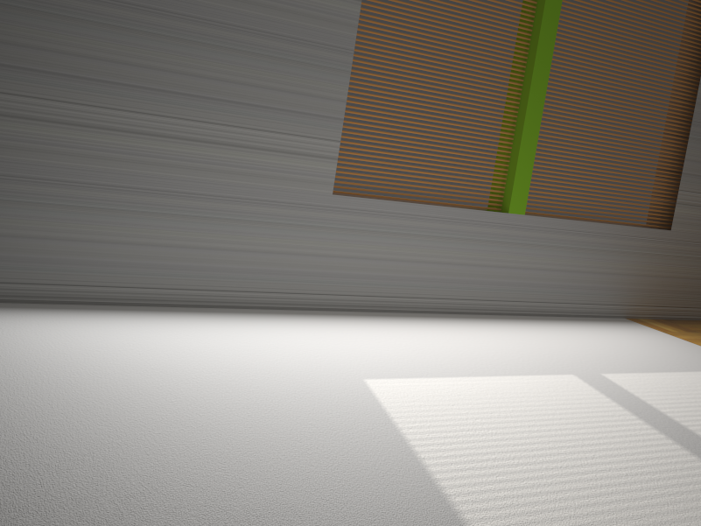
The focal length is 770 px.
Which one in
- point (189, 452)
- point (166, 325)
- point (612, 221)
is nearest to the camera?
point (189, 452)

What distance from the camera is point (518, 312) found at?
5131 millimetres

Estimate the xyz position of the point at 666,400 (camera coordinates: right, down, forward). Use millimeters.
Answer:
(1489, 644, 3733)

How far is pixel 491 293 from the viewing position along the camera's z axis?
4.99 meters

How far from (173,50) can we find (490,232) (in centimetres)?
227

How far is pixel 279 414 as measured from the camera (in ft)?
9.16

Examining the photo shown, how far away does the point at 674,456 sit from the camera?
118 inches

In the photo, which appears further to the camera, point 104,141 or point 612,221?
point 612,221

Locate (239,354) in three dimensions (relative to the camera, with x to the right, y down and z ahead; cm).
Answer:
(-48, 40, 339)

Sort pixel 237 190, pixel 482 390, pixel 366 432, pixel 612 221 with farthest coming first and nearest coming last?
pixel 612 221
pixel 237 190
pixel 482 390
pixel 366 432

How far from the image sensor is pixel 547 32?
187 inches

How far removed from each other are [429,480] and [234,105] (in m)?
2.23

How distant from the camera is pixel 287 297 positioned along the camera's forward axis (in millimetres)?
4294

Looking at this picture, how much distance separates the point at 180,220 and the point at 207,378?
3.73 feet

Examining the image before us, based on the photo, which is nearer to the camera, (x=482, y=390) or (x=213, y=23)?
(x=482, y=390)

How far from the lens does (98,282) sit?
3783 millimetres

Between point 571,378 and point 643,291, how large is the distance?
2.12 metres

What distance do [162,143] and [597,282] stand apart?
10.5 ft

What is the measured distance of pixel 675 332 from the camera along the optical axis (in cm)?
542

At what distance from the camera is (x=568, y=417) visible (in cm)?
326

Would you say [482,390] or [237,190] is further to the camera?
[237,190]

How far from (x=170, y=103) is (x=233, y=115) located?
33 centimetres

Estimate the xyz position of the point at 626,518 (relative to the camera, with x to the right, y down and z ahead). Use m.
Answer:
(0.83, 0.77, 2.42)
